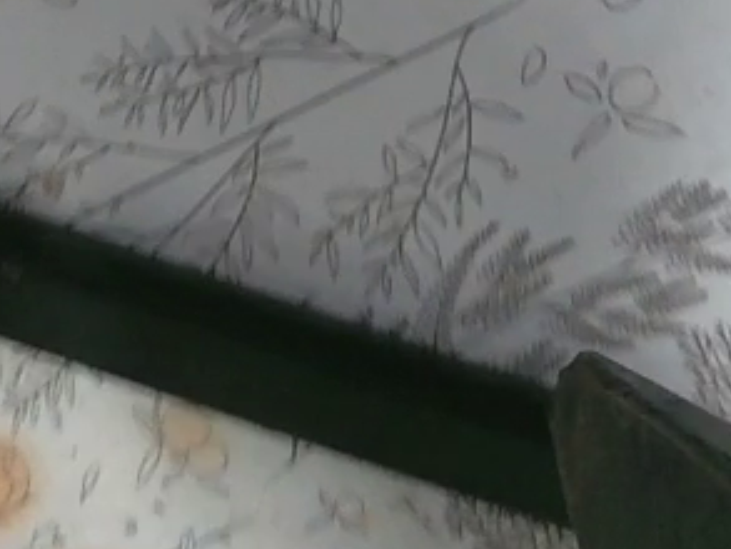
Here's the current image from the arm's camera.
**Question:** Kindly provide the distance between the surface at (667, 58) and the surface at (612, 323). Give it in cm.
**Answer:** 4.9 cm.

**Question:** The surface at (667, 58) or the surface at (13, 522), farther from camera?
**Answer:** The surface at (13, 522).

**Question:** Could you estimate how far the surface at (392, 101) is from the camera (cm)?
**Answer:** 19.4 cm.

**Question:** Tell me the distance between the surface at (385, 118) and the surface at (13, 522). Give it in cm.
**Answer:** 11.6 cm.

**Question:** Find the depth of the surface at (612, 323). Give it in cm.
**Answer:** 20.6 cm.

